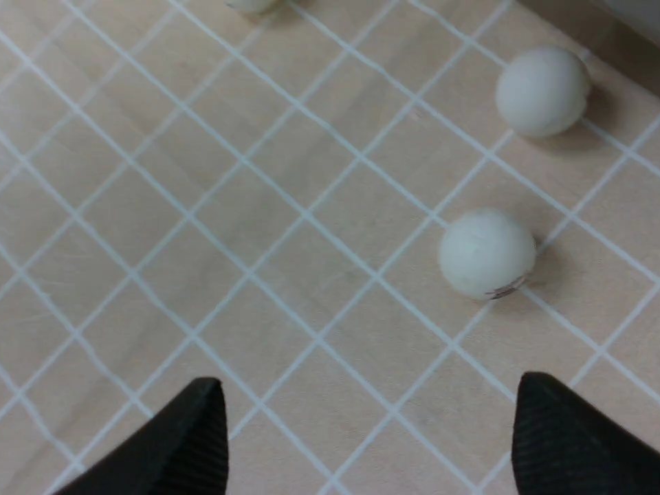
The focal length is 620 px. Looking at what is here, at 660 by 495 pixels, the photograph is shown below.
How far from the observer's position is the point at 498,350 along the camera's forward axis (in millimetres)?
279

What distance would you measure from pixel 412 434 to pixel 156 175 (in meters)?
0.187

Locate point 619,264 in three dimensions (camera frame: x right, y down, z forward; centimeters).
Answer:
(13.1, 0.8, 27.9)

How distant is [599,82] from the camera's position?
0.303 metres

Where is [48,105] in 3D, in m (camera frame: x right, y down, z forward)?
(-0.160, -0.081, 0.363)

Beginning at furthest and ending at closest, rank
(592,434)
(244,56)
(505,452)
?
(244,56)
(505,452)
(592,434)

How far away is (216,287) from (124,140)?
0.102 meters

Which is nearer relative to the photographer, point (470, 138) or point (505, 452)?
point (505, 452)

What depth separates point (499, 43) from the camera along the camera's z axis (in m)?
0.318

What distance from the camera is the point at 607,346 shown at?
270mm

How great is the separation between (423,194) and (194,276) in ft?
0.399

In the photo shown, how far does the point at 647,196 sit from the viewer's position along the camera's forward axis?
0.284m

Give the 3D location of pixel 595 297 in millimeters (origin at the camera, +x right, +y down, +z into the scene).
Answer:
(119, 22, 277)

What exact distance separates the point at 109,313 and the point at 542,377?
257mm

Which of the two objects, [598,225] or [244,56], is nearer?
[598,225]

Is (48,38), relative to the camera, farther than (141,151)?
Yes

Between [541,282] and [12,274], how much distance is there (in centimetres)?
27.1

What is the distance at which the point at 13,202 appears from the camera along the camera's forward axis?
350 mm

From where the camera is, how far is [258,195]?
321 millimetres

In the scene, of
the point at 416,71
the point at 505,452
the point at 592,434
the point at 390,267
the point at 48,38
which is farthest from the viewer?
the point at 48,38

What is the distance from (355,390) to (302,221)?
0.088 m

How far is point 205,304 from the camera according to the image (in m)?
0.311

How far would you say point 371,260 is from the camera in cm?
30.1
